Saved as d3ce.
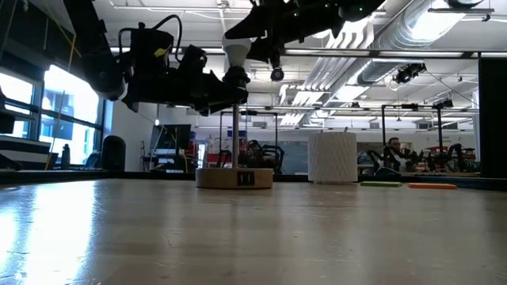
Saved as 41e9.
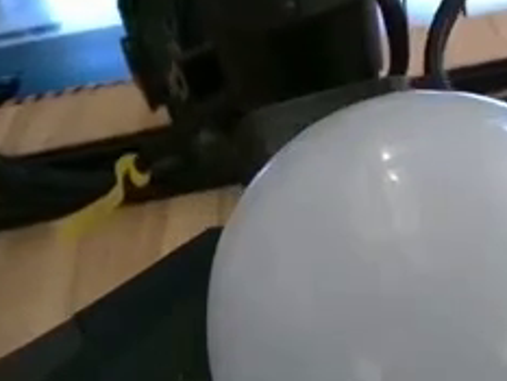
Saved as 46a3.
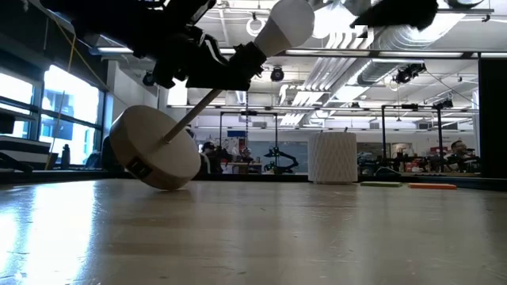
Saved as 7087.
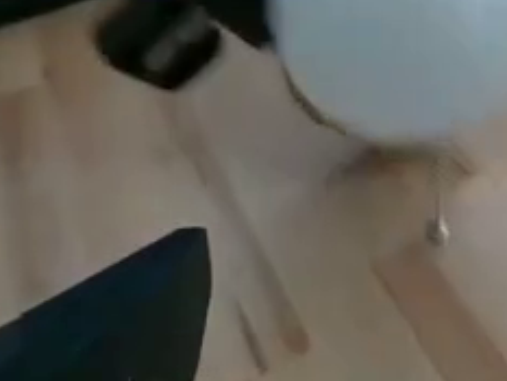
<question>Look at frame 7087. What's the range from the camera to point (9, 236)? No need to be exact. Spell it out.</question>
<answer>forty-three centimetres</answer>
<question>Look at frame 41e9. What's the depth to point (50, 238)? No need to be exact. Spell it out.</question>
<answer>fifty-eight centimetres</answer>
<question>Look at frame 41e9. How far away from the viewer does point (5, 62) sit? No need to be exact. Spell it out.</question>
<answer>two hundred fifty-eight centimetres</answer>
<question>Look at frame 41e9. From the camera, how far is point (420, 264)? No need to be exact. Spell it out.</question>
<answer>seven centimetres</answer>
